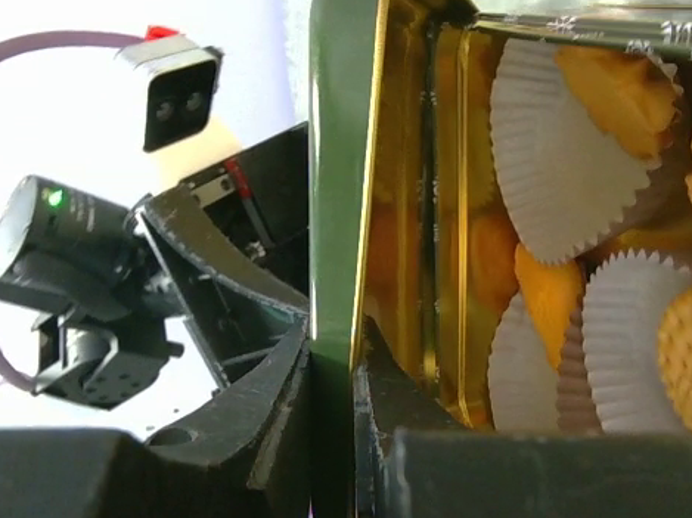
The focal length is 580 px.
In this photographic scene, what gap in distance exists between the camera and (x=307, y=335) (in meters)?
0.125

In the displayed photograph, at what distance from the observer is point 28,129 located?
674 millimetres

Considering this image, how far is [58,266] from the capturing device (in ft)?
0.963

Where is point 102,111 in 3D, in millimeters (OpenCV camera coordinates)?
(-289, -175, 688)

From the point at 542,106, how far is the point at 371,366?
0.319ft

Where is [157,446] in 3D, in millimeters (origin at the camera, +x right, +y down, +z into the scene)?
(-23, 23, 71)

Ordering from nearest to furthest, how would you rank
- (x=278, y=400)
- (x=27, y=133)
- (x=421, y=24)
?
(x=278, y=400)
(x=421, y=24)
(x=27, y=133)

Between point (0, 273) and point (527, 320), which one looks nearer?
point (527, 320)

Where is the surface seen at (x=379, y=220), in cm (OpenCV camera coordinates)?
(0.9, -1.0, 15.5)

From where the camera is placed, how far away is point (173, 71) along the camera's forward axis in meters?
0.247

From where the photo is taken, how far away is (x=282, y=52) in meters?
0.717

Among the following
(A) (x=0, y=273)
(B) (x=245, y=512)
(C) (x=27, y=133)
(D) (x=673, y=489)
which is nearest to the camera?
(D) (x=673, y=489)

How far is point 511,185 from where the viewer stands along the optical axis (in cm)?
17.8

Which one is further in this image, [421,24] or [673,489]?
[421,24]

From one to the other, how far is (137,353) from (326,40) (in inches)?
11.56

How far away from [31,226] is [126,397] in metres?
0.153

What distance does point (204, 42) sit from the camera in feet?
2.260

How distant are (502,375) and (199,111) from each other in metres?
0.183

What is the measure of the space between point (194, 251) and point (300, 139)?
10.2 cm

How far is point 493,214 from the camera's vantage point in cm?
19.1

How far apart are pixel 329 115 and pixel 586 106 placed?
0.249 ft

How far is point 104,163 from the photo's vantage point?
71.0 cm

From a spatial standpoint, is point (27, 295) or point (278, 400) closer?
point (278, 400)
